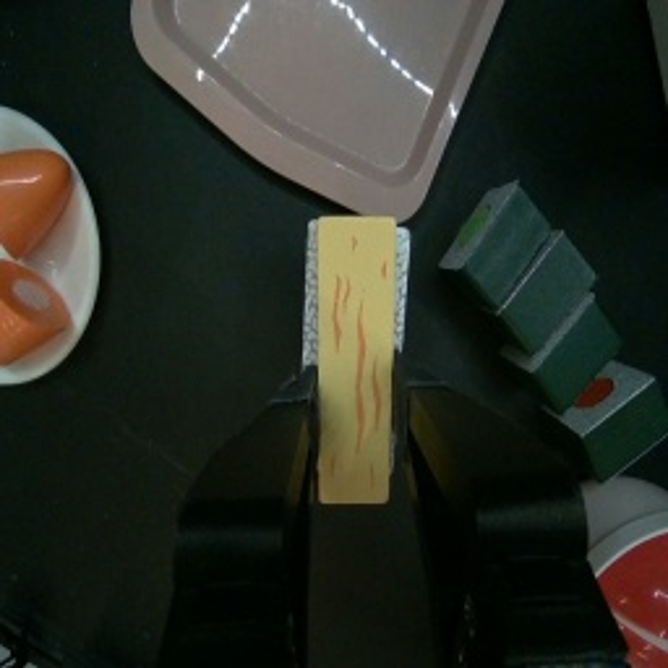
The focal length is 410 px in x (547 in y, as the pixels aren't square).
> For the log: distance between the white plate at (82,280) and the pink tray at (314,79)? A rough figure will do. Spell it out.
One hundred twenty-three millimetres
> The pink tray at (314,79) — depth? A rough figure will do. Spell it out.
One hundred eighty-two millimetres
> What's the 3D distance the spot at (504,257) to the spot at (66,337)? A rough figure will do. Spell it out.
One hundred eighty-nine millimetres
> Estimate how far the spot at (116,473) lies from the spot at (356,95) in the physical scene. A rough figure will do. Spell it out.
One hundred seventy-five millimetres
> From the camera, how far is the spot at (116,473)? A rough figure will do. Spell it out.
One hundred ninety-six millimetres
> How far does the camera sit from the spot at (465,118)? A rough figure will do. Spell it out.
One hundred eighty-five millimetres
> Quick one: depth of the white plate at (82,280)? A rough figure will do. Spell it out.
One hundred eighty millimetres
